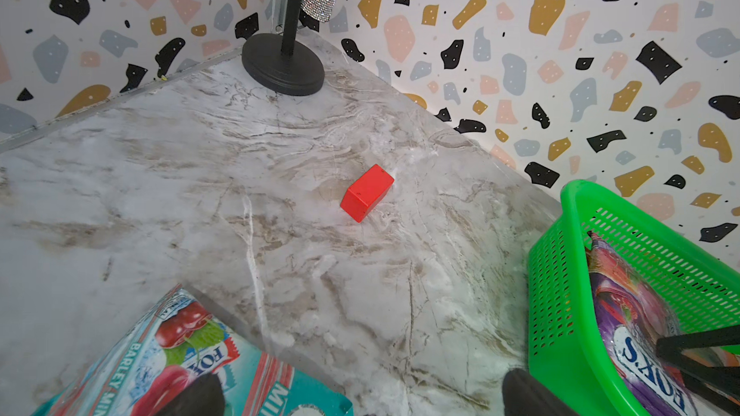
planar gripper move to the teal candy bag at x=267, y=404 (inches; count right and down as positive): -2.2, 3.2
the teal candy bag at x=267, y=404 approach depth from the fingertips (inches): 1.8
